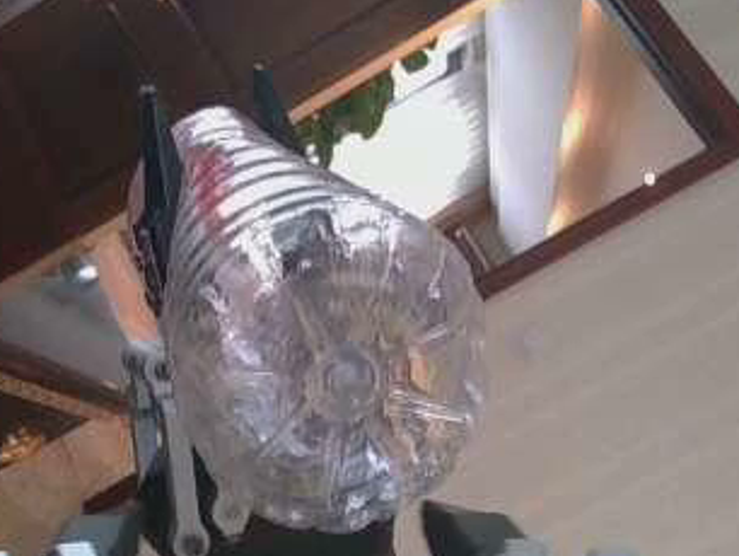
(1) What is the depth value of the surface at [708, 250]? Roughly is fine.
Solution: About 8 feet from the camera.
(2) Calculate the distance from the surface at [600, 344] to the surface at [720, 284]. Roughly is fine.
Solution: Close to 1 foot.
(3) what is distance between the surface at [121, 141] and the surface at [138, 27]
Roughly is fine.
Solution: Around 1 foot, point to point.
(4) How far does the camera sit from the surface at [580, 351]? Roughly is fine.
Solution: It's about 8 feet away.
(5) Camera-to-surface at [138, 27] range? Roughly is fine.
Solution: The camera is 8 feet from the surface at [138, 27].
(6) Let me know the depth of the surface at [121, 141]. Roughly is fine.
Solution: 8 feet, roughly.
